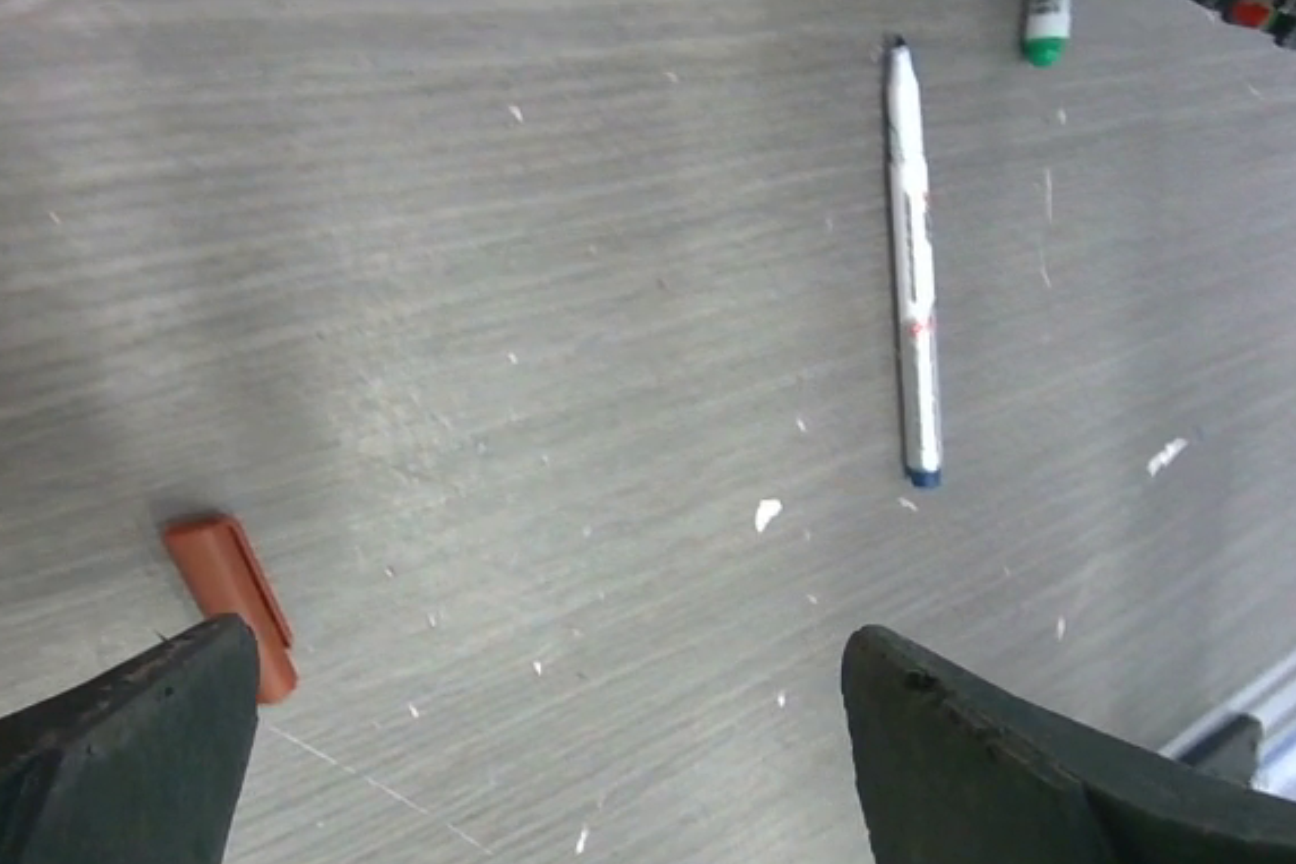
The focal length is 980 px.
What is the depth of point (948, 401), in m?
0.316
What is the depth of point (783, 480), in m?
0.282
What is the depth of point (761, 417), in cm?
27.2
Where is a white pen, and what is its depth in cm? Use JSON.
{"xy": [905, 96], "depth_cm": 26.8}
